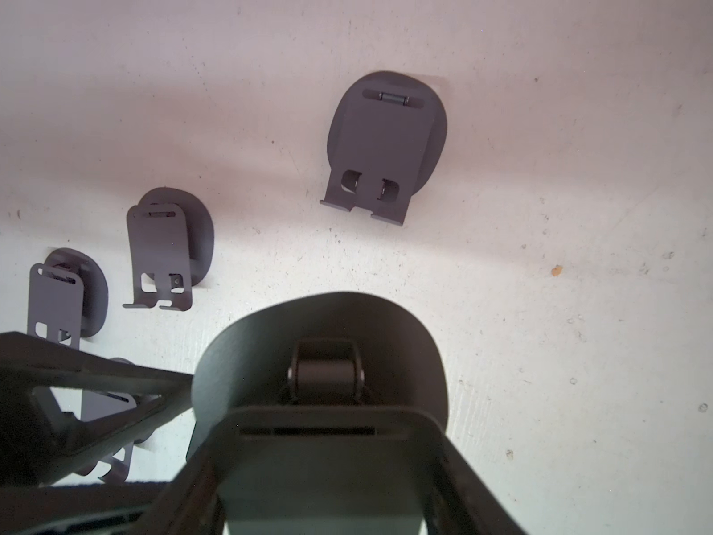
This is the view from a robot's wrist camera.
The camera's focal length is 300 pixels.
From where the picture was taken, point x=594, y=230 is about 22.3 centimeters away.
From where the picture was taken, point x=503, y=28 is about 21.3 centimeters away.
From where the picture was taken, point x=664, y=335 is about 22.7 centimeters away.
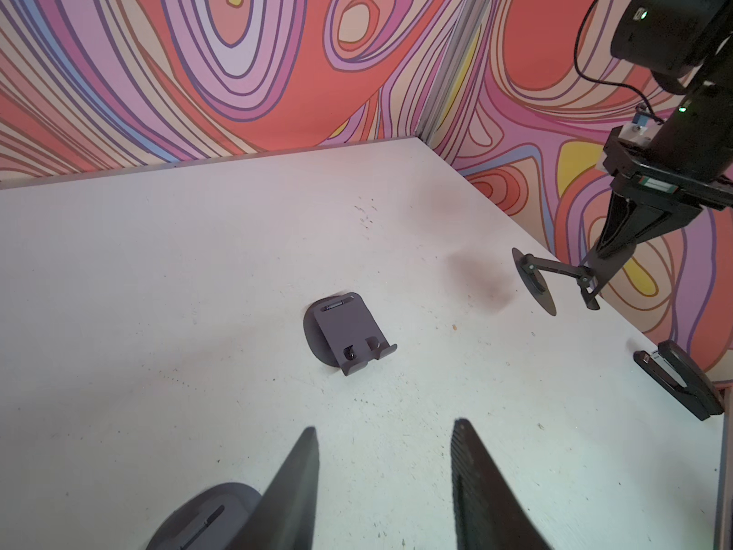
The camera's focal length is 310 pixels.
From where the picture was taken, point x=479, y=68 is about 63.3 centimeters away.
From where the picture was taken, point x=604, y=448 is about 34.6 centimeters away.
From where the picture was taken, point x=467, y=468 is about 7.9 centimeters away.
